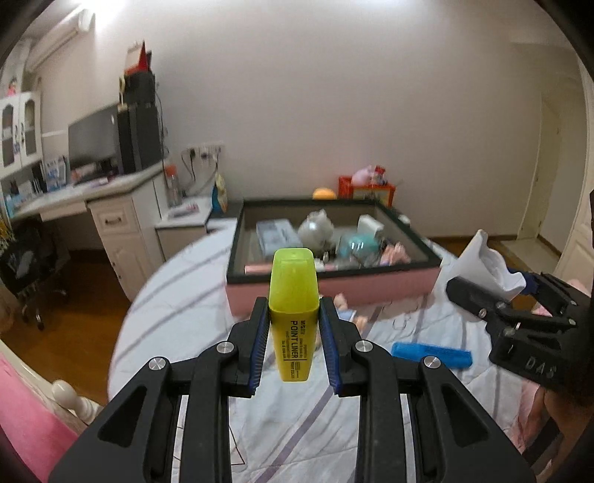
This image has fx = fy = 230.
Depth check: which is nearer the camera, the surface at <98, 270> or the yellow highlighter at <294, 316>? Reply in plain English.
The yellow highlighter at <294, 316> is closer to the camera.
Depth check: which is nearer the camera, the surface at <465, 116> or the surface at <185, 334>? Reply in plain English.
The surface at <185, 334> is closer to the camera.
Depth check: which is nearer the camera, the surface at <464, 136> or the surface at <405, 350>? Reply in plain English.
The surface at <405, 350> is closer to the camera.
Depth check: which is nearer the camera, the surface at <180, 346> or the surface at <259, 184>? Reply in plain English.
The surface at <180, 346> is closer to the camera.
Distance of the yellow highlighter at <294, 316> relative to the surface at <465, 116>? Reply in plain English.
Straight line: 2.140 metres.
